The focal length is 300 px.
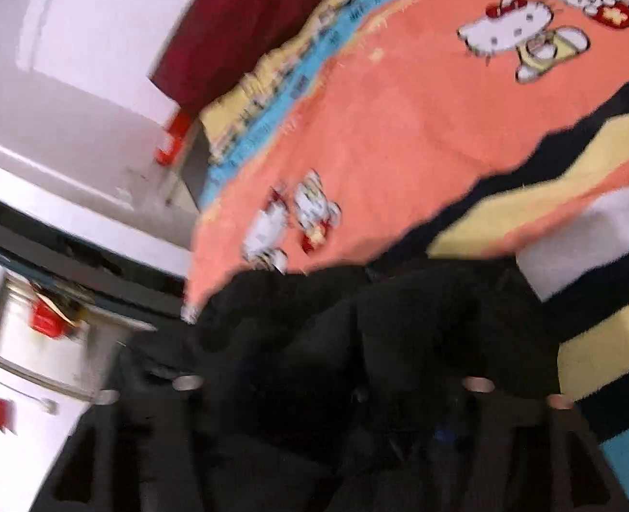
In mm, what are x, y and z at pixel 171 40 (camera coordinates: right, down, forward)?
(-694, -994, 1006)

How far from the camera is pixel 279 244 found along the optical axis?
1.625 ft

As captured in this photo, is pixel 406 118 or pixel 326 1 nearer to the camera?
pixel 406 118

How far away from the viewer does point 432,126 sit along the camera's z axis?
305 mm

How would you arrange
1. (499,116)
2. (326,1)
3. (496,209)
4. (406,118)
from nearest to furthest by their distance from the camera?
(496,209) < (499,116) < (406,118) < (326,1)

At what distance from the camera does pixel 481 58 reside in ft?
0.882

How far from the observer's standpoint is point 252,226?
0.602 metres

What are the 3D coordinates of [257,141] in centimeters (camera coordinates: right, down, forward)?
(-17.9, -35.1, 86.4)

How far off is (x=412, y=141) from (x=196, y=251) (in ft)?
2.723

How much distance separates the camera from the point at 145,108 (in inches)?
54.88

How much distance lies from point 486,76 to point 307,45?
80.4 centimetres

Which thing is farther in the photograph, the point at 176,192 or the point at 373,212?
the point at 176,192

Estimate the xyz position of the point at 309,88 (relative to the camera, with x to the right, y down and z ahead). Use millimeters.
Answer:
(-17, -425, 672)

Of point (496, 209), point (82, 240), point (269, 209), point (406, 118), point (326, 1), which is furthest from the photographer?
point (82, 240)

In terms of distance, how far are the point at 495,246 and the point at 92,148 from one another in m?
1.670

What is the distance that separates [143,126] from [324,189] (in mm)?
1542

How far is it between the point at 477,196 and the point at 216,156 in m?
1.234

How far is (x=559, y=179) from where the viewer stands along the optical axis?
0.162 m

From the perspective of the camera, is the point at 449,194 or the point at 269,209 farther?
the point at 269,209

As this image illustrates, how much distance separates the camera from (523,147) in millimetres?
205

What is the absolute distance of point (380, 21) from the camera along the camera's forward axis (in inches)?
19.67

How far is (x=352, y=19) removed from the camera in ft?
2.048

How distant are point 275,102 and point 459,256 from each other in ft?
2.806
